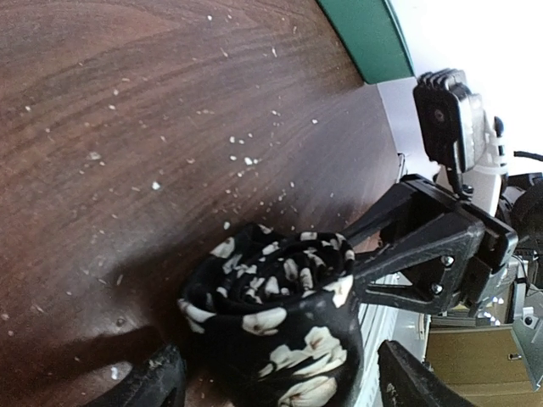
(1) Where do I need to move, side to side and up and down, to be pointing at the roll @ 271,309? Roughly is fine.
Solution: I'd say 0 cm left and 3 cm up.
